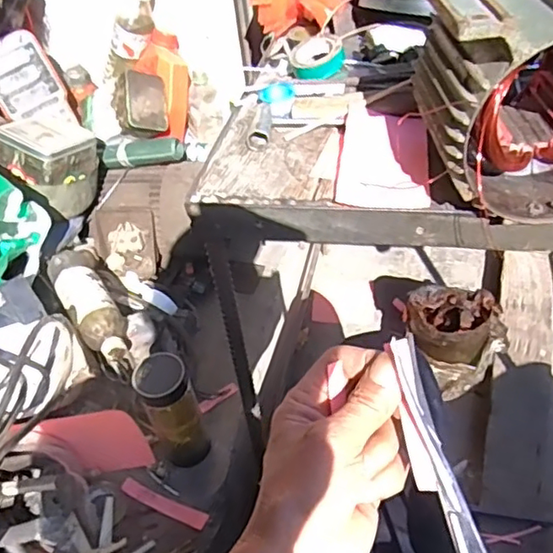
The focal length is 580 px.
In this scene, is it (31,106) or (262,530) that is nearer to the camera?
(262,530)

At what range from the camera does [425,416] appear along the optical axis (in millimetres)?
323

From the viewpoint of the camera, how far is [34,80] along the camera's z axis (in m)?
1.033

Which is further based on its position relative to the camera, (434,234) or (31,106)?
(31,106)

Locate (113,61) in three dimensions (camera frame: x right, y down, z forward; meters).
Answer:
(-0.298, -0.394, 1.067)

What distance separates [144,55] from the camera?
1.046m

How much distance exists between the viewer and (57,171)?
0.923 m

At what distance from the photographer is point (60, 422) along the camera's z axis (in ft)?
2.451

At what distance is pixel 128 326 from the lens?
2.824ft

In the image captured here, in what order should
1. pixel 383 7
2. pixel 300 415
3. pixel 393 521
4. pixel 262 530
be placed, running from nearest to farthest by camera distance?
1. pixel 262 530
2. pixel 300 415
3. pixel 393 521
4. pixel 383 7

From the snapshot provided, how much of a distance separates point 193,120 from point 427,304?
0.559 meters

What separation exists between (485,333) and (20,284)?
73.8 cm

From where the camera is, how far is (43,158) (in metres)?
0.899

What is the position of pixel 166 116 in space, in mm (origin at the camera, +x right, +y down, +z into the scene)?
(-192, -279, 1022)

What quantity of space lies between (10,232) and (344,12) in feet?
1.876

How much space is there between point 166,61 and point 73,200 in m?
0.293

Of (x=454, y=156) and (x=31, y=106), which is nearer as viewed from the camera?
(x=454, y=156)

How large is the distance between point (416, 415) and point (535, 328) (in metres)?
0.902

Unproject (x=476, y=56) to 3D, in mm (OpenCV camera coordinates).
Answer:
(148, -163, 433)

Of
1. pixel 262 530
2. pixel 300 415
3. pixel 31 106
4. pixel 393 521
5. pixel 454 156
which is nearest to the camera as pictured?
pixel 262 530

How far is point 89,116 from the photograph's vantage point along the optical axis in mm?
1073

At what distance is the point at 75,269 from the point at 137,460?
0.298 m

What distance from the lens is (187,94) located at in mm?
1058
